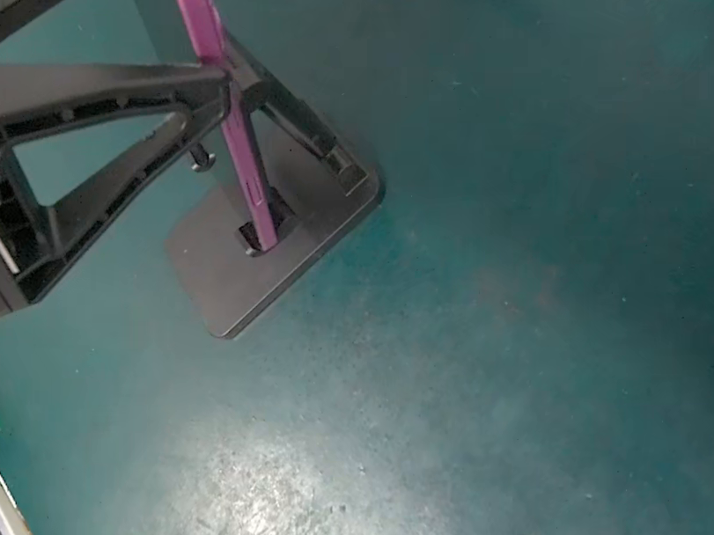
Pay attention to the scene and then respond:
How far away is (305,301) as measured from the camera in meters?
0.302

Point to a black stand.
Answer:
[263,268]

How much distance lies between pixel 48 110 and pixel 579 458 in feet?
0.737

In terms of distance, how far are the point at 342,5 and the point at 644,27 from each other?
143 millimetres

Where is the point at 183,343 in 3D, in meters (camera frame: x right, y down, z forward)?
(-0.096, 0.039, 0.319)

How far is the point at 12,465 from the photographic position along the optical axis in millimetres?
340

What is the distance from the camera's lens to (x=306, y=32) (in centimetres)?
33.6

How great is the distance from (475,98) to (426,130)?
0.084 ft

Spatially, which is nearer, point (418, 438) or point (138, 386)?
point (418, 438)

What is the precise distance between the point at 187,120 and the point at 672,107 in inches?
8.14

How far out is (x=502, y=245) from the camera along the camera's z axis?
0.279 metres

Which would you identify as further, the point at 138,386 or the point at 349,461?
the point at 138,386

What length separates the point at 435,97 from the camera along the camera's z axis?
0.994ft

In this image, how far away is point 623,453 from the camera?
0.251 meters

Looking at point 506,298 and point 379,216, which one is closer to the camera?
point 506,298

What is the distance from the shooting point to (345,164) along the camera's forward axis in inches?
11.21

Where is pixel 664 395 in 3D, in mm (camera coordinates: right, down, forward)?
(109, 43, 251)

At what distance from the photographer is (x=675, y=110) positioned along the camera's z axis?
0.886 feet
